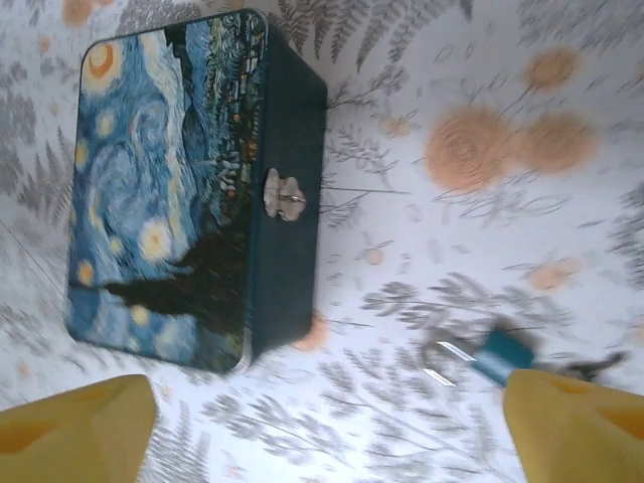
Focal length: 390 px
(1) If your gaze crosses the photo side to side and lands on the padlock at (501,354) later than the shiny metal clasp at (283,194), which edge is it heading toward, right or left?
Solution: right
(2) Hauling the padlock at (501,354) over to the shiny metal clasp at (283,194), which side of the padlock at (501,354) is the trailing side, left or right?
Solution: right
